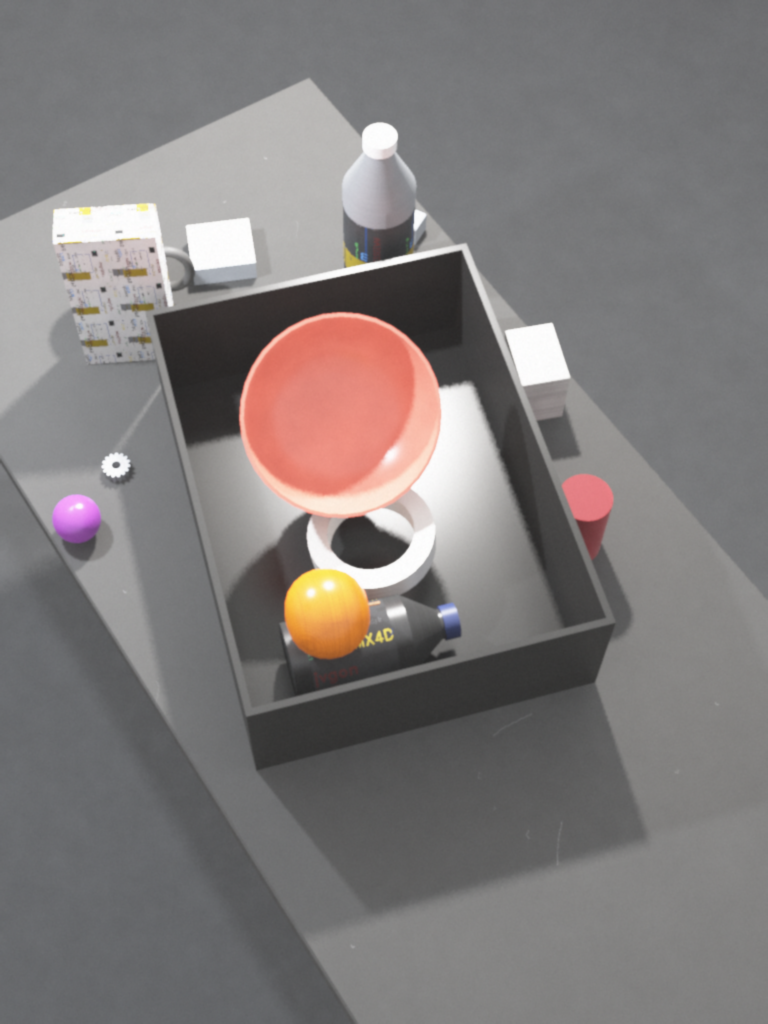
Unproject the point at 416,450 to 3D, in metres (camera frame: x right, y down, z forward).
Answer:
(0.028, -0.053, 1.272)

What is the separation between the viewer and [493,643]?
128.3 cm

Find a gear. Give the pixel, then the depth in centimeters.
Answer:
[116,463], 136.7 centimeters

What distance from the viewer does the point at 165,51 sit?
8.616 feet

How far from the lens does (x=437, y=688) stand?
1.181 metres

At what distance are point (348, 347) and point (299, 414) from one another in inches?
2.84

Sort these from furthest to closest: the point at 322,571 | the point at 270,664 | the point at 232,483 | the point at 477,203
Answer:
the point at 477,203, the point at 232,483, the point at 270,664, the point at 322,571

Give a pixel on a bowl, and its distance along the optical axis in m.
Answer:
(341, 415), 1.289 m

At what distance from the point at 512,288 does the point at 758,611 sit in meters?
1.162

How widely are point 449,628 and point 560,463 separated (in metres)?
0.228

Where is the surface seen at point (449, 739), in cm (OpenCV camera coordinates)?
(5.5, 19.2, 124.2)

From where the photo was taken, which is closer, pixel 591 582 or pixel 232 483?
pixel 591 582

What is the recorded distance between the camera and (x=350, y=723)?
119.4 centimetres

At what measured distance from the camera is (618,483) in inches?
53.90

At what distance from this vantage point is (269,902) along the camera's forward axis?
1.875 m

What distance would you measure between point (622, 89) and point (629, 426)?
2.327 ft

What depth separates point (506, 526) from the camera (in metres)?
1.341

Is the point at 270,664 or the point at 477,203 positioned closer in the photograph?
the point at 270,664

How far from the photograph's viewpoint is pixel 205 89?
2.581m
